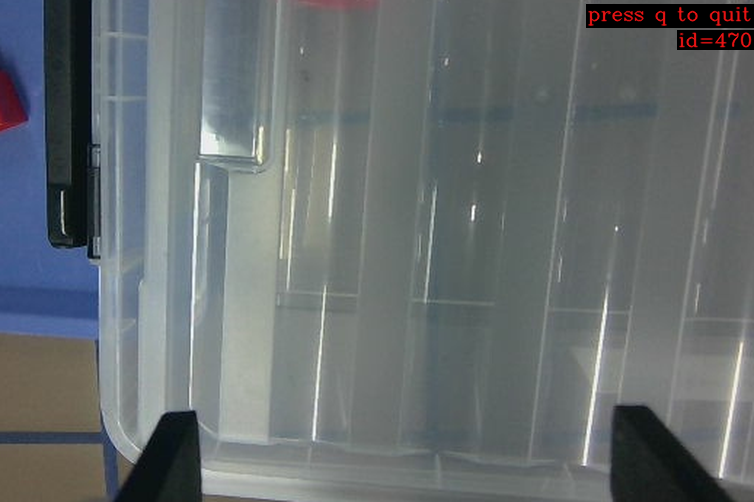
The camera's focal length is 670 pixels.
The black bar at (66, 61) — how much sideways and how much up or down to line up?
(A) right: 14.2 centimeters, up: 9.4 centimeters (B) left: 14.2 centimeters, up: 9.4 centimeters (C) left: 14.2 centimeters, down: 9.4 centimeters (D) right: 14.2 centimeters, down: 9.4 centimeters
(B)
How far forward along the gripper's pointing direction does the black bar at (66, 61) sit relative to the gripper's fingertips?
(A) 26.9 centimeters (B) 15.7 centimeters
(B)
